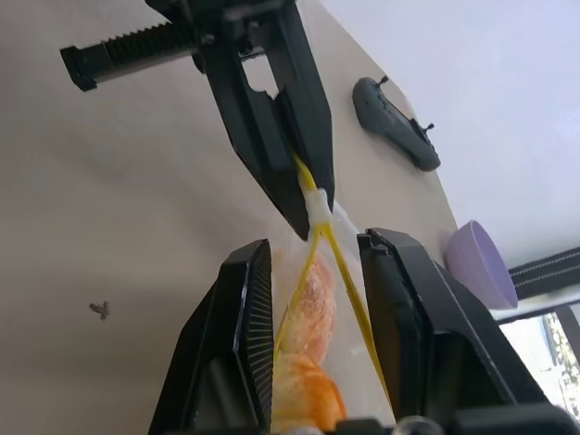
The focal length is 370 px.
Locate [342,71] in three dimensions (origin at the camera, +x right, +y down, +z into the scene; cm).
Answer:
(7.5, -20.8, 52.0)

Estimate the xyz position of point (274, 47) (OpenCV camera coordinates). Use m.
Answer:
(-0.005, -0.057, 0.123)

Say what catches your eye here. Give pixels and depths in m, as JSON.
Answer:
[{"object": "orange snacks", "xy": [308, 364], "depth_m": 0.133}]

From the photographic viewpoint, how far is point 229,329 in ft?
0.21

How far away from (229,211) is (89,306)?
9.1 centimetres

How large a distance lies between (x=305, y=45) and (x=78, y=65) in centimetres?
7.9

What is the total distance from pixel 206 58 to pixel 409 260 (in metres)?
0.10

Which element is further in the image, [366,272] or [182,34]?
[182,34]

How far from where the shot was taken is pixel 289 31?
4.67 inches

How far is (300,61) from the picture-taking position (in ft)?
0.40

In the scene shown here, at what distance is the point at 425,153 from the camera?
0.53m

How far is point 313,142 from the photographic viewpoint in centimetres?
12.5

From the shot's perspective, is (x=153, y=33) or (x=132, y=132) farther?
(x=132, y=132)

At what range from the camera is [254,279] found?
75mm

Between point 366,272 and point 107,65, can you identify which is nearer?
point 366,272

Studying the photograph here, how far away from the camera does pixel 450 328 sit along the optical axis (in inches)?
2.37

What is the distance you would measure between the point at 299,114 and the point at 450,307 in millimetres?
80

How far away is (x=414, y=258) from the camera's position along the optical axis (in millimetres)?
74
